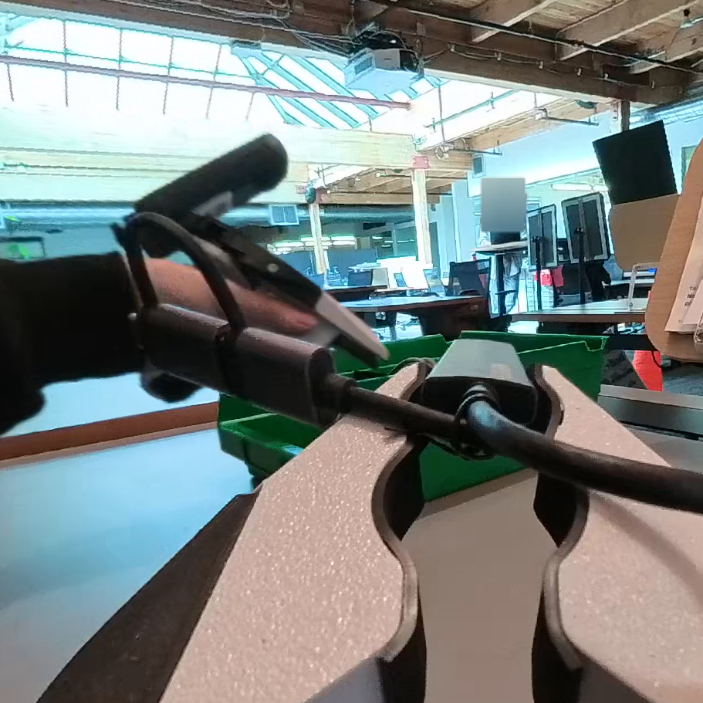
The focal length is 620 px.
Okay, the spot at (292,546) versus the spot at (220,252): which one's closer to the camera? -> spot at (292,546)
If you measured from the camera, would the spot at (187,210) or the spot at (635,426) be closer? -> spot at (187,210)
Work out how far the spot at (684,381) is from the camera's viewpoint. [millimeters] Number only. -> 4188
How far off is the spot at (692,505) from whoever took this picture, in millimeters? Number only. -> 76
